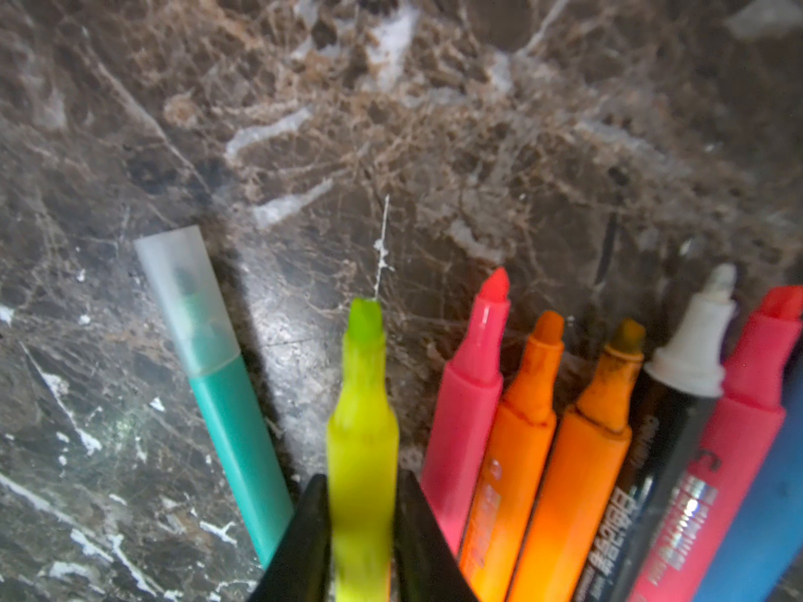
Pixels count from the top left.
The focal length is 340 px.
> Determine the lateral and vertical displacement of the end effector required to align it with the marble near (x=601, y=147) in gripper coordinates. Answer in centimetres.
Right 5.4 cm, then up 8.3 cm.
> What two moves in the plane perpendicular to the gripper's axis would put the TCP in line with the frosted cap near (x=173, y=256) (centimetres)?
Left 5.0 cm, then up 5.8 cm.
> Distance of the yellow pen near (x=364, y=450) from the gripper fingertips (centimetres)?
3.0 cm.
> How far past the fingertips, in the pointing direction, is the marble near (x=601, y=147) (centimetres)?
2.1 cm.
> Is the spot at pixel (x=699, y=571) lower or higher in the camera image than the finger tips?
Lower.
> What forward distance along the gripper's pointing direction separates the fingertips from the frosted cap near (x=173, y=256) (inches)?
0.8 in.
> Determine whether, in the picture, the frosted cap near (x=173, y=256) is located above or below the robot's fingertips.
Above.
